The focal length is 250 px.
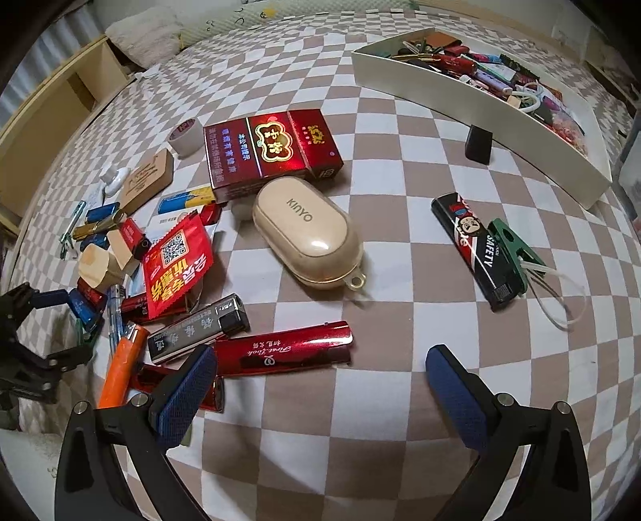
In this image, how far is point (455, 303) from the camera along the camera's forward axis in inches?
4.99

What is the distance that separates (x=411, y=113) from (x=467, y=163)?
85 millimetres

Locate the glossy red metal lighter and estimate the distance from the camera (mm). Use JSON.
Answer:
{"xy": [282, 349], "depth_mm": 125}

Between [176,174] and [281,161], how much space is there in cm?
15.9

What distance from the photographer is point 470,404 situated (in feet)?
0.22

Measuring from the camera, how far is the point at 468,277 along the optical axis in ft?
0.43

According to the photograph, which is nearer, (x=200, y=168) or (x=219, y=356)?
(x=219, y=356)

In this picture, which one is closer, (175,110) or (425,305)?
(425,305)

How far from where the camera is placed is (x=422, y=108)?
0.666 feet

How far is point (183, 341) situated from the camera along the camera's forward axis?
0.14m

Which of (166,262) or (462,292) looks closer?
(462,292)

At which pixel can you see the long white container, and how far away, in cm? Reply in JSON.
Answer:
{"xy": [492, 120], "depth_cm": 15.8}

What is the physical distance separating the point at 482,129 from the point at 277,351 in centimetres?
23.5

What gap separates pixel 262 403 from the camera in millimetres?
123

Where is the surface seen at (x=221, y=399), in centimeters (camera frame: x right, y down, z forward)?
(-6.0, 7.3, 12.5)

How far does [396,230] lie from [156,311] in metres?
0.17

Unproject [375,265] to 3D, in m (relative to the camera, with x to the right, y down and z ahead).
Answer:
(0.031, -0.006, 0.144)

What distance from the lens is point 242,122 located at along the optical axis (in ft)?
0.47

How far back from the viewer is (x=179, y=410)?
7.0cm
